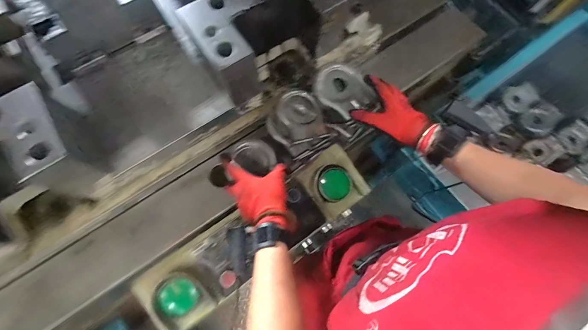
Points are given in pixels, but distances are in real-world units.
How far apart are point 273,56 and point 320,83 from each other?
0.108 m

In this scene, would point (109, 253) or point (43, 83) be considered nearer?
point (43, 83)

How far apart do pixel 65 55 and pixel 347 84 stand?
1.631 feet

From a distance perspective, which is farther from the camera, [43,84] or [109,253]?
[109,253]

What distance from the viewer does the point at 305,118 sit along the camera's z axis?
20.71 inches

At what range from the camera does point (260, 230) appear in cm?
38.2

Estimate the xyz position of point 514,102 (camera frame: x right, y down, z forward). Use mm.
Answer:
(815, -230, 975)

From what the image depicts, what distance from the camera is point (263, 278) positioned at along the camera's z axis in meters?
0.336

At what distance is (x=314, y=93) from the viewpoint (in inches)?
21.55

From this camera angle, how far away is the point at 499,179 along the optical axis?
14.57 inches

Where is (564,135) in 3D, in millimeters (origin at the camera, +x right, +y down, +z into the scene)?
(907, -101, 884)

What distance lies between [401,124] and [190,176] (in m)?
0.415

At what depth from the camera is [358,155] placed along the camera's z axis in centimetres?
138.0

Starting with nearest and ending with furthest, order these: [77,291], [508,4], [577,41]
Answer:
[77,291] < [577,41] < [508,4]

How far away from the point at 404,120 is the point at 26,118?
54.0 cm

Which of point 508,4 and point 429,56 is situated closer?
point 429,56

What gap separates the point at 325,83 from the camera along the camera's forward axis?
53.5cm

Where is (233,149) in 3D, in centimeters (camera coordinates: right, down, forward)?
(-11.3, -3.0, 50.9)

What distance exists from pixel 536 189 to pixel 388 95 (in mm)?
245

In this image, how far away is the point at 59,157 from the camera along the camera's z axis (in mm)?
340

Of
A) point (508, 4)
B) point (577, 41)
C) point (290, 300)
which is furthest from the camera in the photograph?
point (508, 4)

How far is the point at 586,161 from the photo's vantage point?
85.1 cm

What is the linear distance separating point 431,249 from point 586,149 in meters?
1.025
